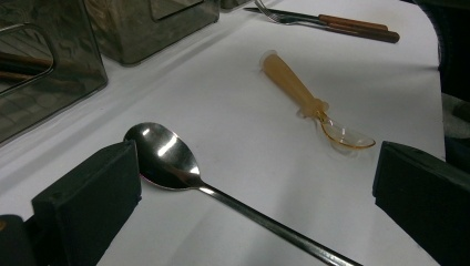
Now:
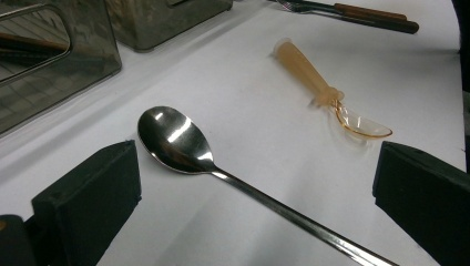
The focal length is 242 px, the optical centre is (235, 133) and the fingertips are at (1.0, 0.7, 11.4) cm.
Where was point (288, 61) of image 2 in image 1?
[274, 74]
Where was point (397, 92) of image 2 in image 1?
[380, 102]
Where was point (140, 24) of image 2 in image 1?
[125, 39]
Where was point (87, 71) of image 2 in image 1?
[71, 87]
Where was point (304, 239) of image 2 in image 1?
[291, 253]
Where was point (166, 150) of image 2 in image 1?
[152, 167]
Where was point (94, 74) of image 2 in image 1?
[79, 90]
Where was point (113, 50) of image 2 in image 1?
[99, 65]
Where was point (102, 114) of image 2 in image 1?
[87, 131]
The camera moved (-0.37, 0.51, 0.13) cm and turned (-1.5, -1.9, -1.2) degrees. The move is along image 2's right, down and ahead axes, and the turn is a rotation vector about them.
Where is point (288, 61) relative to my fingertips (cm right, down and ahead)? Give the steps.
In image 1: (274, 74)
Lens distortion: small
With the camera's turn undone = (274, 74) rotated by (1.5, 1.9, 1.2) degrees = (284, 68)
Shift in y = 68 - 61 = 7 px, too small to triangulate
Estimated depth ≈ 22.3 cm
Right of the camera = (x - centre x) * depth / focal length = (288 - 235) * 22.3 / 242 = 4.9 cm
Down from the camera = (y - centre y) * depth / focal length = (61 - 133) * 22.3 / 242 = -6.6 cm
Offset = (right, down, depth) - fingertips = (4.9, -6.6, 22.3) - (1.0, 0.7, 11.4) = (3.9, -7.3, 10.9) cm
Would closing now pinch that exact spot? no
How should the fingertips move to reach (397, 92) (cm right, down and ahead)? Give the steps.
In image 1: (380, 102)
Lens distortion: small
With the camera's turn undone = (380, 102) rotated by (1.5, 1.9, 1.2) degrees = (392, 98)
Shift in y = 98 - 92 = 6 px, too small to triangulate
Estimated depth ≈ 22.6 cm
Right of the camera ≈ 15.4 cm
Down from the camera ≈ -3.8 cm
Offset = (right, down, depth) - fingertips = (15.4, -3.8, 22.6) - (1.0, 0.7, 11.4) = (14.4, -4.5, 11.2) cm
Would closing now pinch that exact spot? no
